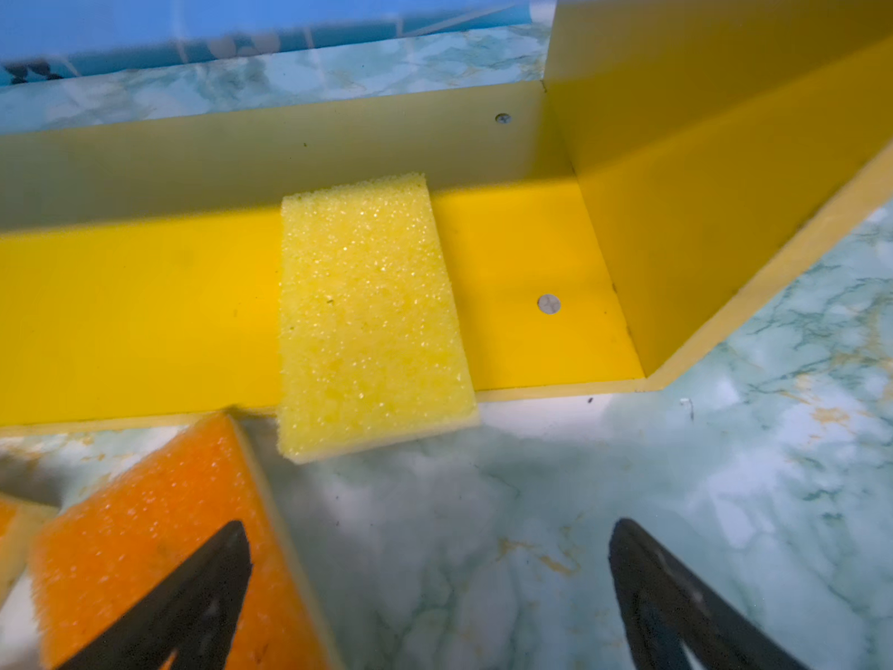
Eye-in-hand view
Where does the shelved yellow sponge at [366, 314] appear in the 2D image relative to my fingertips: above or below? above
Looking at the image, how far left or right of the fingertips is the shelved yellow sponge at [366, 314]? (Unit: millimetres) 20 left
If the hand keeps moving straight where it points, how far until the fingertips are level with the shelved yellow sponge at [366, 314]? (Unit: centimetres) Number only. 7.1
